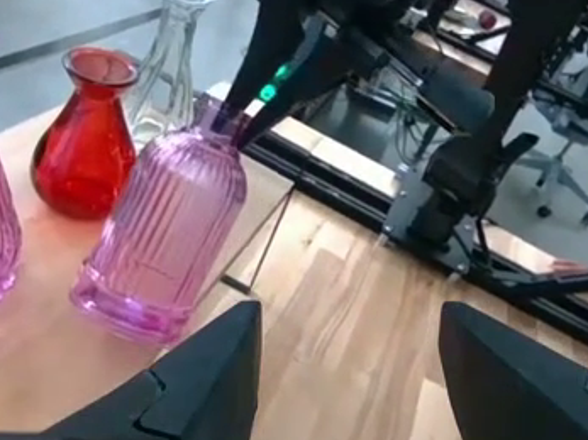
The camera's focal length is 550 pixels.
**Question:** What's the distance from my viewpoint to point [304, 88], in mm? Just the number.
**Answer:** 274

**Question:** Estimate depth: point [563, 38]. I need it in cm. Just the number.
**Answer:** 48.8

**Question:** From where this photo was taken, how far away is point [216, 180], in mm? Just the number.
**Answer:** 273

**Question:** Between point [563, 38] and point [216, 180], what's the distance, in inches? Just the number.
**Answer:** 15.0

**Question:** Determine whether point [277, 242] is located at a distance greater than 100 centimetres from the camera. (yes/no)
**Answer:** No.

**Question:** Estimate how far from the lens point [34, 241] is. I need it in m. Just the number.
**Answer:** 0.342

